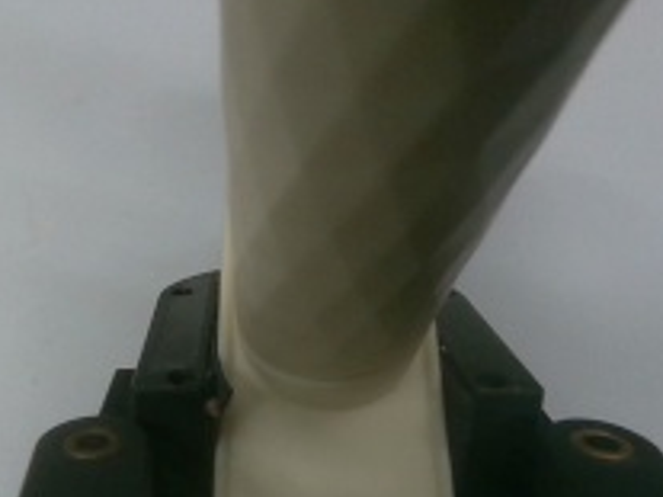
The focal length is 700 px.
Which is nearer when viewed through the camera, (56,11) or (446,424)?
(446,424)

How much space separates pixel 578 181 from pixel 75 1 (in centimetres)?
17.2

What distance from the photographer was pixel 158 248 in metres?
0.19

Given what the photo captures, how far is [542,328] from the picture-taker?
185 millimetres

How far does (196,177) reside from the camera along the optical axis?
20.1 cm

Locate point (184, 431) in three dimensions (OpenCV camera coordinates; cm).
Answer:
(-1.7, 2.1, 7.8)

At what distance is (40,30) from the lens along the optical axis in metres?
0.23

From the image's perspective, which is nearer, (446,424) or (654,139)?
(446,424)

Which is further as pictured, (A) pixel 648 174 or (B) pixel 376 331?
(A) pixel 648 174

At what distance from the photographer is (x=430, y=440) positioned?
0.08 meters

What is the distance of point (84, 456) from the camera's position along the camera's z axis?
6.8 centimetres

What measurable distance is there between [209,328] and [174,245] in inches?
4.01

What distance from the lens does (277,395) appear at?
8.2 cm

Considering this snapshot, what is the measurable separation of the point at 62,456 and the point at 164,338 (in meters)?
0.02

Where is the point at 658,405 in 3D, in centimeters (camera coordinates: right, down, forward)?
(7.8, 3.8, 17.7)

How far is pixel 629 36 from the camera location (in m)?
0.24

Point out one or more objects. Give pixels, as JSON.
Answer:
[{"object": "brush handle", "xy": [376, 120]}]

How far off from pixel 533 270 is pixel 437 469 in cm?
12.4
